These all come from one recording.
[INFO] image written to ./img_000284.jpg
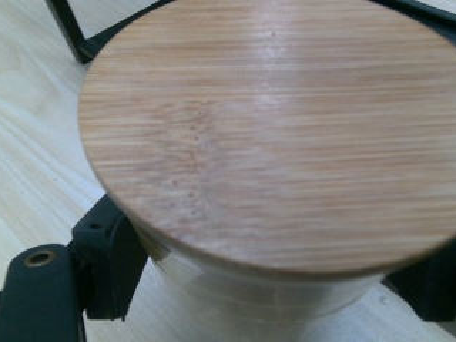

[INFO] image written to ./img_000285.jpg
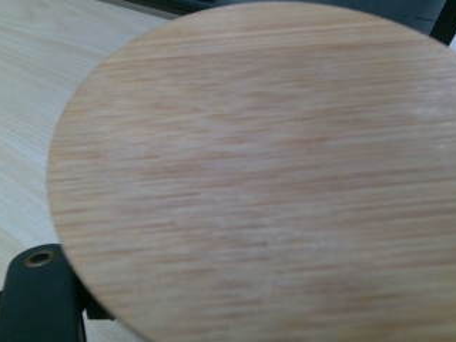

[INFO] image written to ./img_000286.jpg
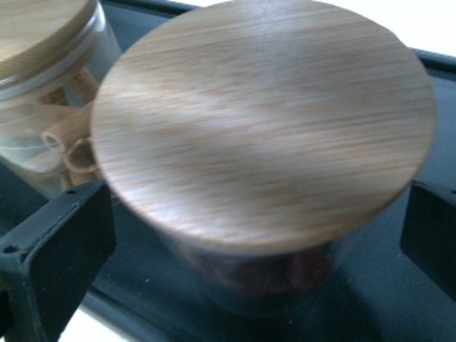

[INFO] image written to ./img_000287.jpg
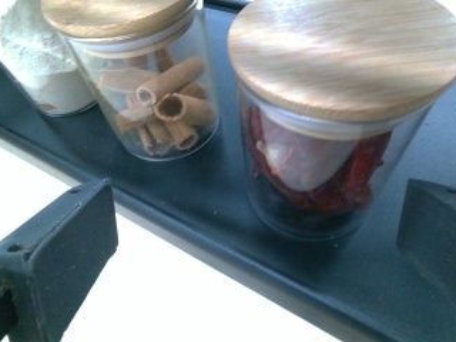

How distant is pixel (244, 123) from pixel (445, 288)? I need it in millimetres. Somewhere around 75 millimeters.
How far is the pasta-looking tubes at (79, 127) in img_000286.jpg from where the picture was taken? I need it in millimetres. It's 113 millimeters away.
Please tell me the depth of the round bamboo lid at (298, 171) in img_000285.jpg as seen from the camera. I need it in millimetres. Its depth is about 39 millimeters.
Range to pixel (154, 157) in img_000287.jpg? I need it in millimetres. About 180 millimeters.
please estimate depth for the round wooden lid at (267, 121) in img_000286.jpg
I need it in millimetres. Around 59 millimeters.
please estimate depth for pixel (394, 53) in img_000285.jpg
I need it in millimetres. The camera is 51 millimeters from pixel (394, 53) in img_000285.jpg.
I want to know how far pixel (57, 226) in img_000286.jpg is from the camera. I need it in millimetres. Its depth is about 67 millimeters.
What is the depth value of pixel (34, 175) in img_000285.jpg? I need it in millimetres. About 153 millimeters from the camera.
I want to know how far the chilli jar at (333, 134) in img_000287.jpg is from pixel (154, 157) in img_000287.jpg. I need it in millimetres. My estimate is 119 millimeters.
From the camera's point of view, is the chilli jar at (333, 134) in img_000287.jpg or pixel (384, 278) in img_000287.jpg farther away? That would be pixel (384, 278) in img_000287.jpg.
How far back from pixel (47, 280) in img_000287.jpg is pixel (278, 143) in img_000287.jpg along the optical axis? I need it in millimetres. 35 millimeters more distance.
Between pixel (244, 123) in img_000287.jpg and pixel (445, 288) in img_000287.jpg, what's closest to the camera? The closer one is pixel (445, 288) in img_000287.jpg.
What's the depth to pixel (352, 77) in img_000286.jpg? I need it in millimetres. It's roughly 63 millimeters from the lens.
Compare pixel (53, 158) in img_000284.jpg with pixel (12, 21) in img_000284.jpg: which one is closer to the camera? Pixel (53, 158) in img_000284.jpg is in front.
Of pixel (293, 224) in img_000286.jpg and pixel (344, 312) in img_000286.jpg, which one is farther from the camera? I think pixel (344, 312) in img_000286.jpg.
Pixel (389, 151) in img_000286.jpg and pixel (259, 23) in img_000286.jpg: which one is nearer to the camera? That's pixel (389, 151) in img_000286.jpg.
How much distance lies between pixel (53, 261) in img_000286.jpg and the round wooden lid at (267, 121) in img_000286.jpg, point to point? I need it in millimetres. Somewhere around 53 millimeters.
